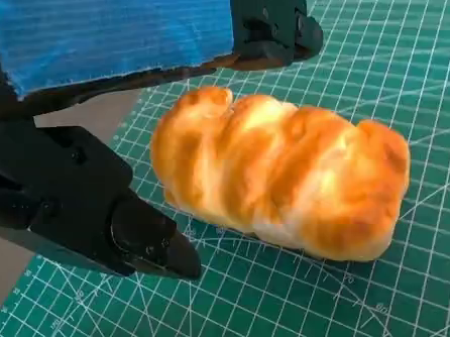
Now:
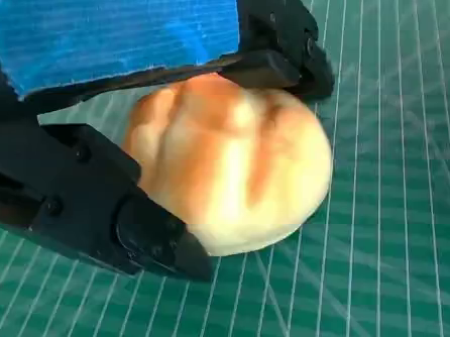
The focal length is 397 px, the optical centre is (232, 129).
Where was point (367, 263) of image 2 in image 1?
out of view
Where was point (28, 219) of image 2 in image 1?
on the gripper
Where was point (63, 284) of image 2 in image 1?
out of view
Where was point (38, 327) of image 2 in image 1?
out of view
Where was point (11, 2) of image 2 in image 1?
on the gripper
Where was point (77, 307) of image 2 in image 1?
out of view
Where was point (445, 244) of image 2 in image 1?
out of view
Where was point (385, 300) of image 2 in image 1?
out of view
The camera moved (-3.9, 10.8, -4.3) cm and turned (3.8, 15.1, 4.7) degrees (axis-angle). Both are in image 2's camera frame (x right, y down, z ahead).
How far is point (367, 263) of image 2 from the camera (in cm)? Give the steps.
Same point in image 1: out of view, so can't triangulate
Depth by eye ≈ 14.0 cm
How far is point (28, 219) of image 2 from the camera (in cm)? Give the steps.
Same point in image 1: it moves with the camera, so can't triangulate
Depth by eye ≈ 7.3 cm
